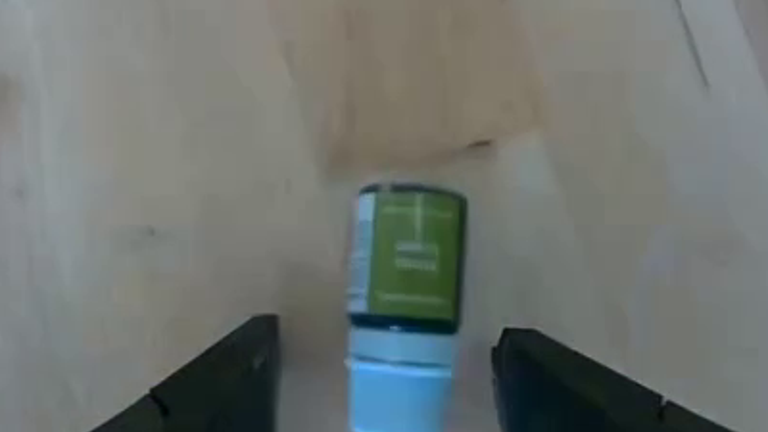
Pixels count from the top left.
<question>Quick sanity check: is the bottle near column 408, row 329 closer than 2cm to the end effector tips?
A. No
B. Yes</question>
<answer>B. Yes</answer>
